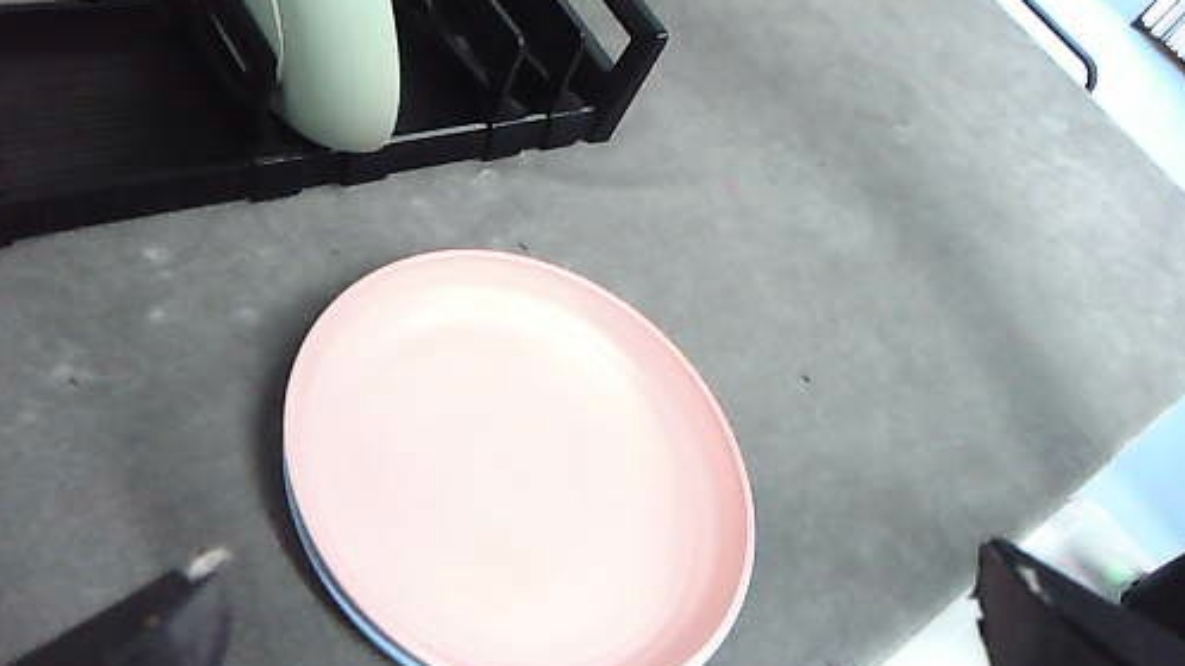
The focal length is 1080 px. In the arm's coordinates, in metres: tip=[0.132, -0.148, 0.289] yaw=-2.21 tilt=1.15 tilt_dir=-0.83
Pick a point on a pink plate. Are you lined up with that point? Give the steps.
Pink plate: at (519, 465)
Where the gripper would land, going straight down: below the image
Error right in the image ≈ 0.068 m
Error up in the image ≈ 0.207 m
Image right, in the arm's axes = (cos(yaw), sin(yaw)) = (cos(-2.21), sin(-2.21)) = (-0.597, -0.803)
Image up, in the arm's axes = (-sin(yaw), cos(yaw)) = (0.803, -0.597)
Move = error right × image right + error up × image up = 0.068 × (-0.597, -0.803) + 0.207 × (0.803, -0.597) = (0.126, -0.178) m
Goal = tip + move = (0.132, -0.148) + (0.126, -0.178) = (0.258, -0.326) m
Distance to move = √(0.126² + (-0.178)²) = 0.218 m
Lined up (within 0.02 m)? 0.218 ≥ 0.02, so no
